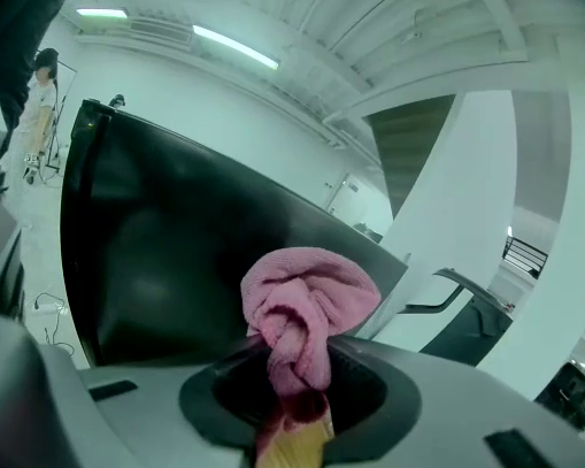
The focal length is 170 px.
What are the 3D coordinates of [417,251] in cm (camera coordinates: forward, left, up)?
(115.1, -96.7, -11.9)

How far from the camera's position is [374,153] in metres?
3.05

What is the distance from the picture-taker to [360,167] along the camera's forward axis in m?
3.81

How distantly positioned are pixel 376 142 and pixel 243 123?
237.2 cm

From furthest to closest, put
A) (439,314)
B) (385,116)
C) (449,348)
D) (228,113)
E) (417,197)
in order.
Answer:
1. (228,113)
2. (385,116)
3. (417,197)
4. (439,314)
5. (449,348)

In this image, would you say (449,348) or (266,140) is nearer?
(449,348)

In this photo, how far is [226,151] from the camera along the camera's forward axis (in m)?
3.06

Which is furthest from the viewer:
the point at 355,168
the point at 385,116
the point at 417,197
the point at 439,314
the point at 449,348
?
the point at 355,168

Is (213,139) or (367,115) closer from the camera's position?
(367,115)

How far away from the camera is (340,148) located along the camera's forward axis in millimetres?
3399

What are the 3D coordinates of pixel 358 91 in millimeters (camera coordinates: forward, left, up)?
(1752, -782, 1781)

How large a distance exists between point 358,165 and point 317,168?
3.304 ft

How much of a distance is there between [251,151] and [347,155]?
2086 millimetres

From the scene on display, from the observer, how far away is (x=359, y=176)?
12.762ft

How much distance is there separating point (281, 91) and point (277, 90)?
0.241 feet

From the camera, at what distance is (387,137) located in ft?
6.94

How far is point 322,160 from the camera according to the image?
3.58 meters

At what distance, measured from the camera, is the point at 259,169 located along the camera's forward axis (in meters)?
3.34

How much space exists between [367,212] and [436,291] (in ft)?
11.92

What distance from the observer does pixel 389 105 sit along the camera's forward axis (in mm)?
1564

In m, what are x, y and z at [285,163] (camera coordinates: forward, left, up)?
(3.427, 0.145, 1.429)

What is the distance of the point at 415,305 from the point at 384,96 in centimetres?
204.6

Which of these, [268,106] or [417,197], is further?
[268,106]
